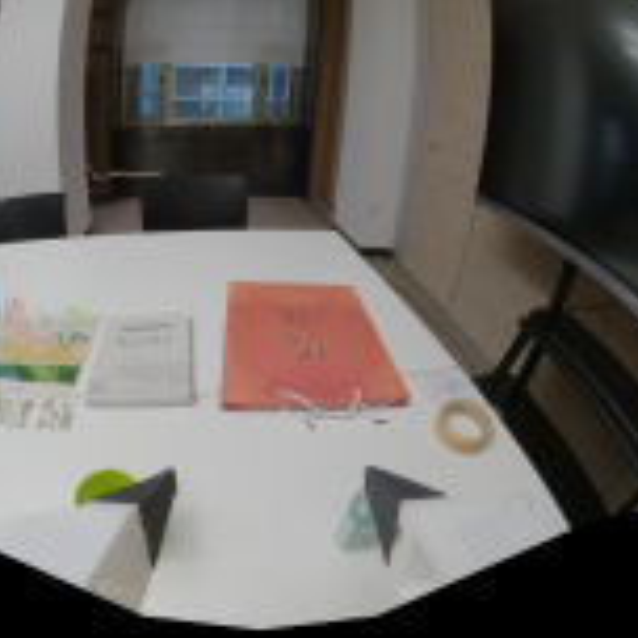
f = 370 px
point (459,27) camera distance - 1.69 m
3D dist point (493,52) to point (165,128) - 3.97 m
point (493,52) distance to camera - 1.14 m
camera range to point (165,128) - 3.81 m
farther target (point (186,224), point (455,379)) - Point (186,224)
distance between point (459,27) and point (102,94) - 3.50 m
